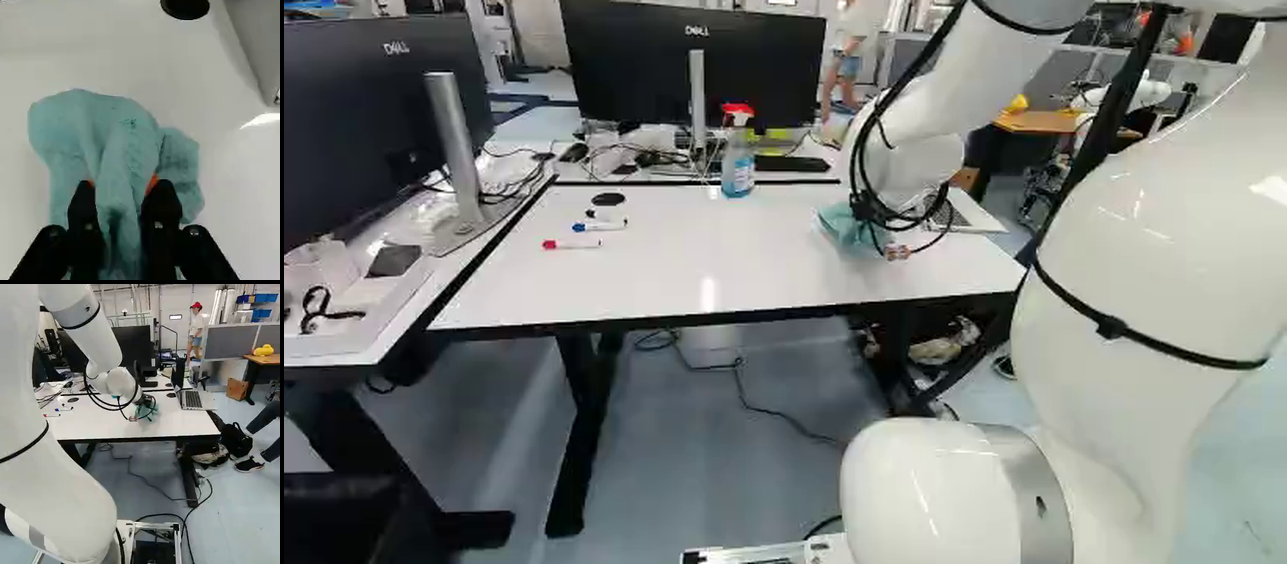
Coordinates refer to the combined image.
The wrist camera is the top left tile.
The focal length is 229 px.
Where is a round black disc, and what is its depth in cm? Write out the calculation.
Location: (185, 4)
Endpoints: (160, 4), (209, 4)
Apparent size = 209 - 160 = 49 px
Real size ≈ 8.9 cm
Distance from the camera = focal length * real size / apparent size = 229 * 8.9 / 49 = 41.6 cm
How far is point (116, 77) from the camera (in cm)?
34.3
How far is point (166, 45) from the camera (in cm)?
37.1
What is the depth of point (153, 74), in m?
0.34
